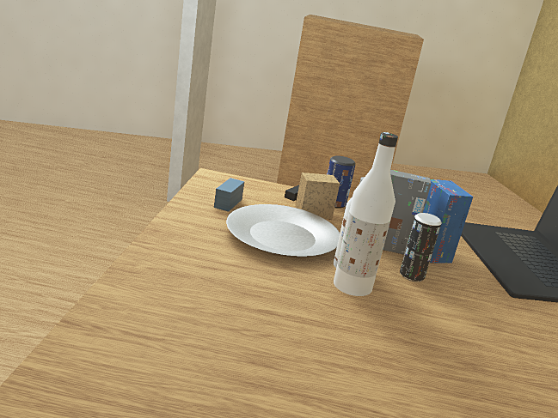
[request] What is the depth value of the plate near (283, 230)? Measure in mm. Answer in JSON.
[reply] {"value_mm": 1208}
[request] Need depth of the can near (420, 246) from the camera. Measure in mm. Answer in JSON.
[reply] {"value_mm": 1056}
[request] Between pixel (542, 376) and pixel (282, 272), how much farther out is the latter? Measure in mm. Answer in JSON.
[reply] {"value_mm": 181}
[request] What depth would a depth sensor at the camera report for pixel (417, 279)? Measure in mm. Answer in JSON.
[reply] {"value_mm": 1083}
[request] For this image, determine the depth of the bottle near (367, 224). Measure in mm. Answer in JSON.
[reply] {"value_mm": 948}
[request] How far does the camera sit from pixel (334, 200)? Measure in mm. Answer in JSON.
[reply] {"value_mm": 1298}
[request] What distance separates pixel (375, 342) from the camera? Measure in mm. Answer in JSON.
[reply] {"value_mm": 880}
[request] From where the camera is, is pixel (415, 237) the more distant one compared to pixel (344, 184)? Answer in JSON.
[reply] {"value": false}
